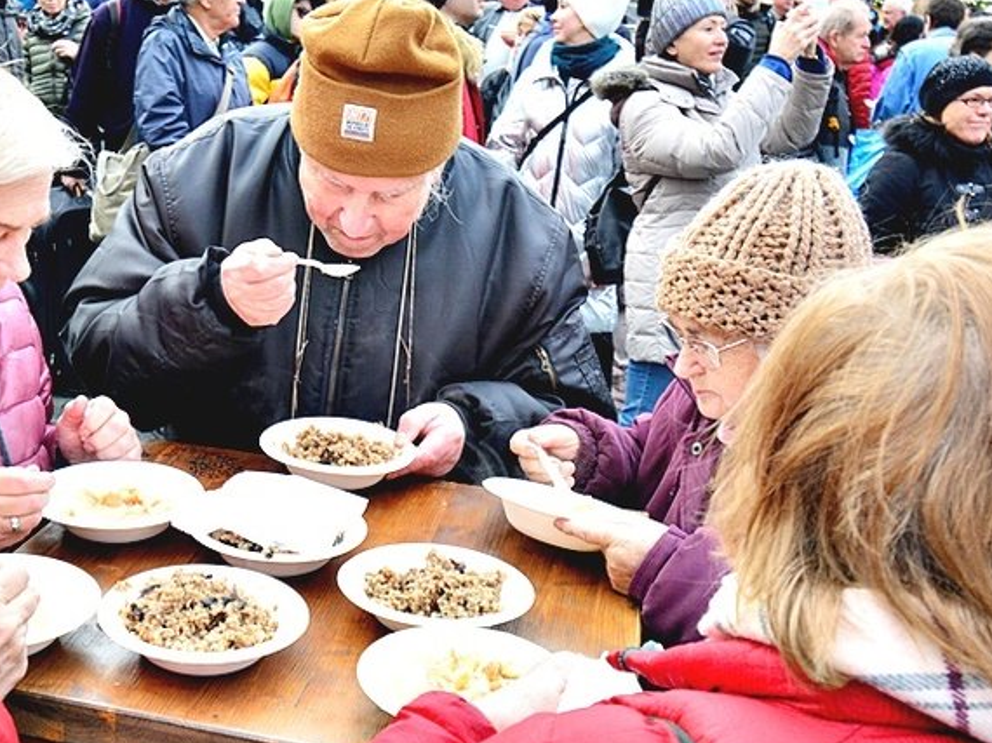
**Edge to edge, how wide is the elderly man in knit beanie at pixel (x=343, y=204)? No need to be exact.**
It's about 62 centimeters across.

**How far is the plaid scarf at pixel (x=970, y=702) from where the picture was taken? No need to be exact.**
Roughly 95 centimeters.

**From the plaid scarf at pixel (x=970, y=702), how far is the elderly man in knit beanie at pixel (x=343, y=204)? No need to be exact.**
Looks like 112 centimeters.

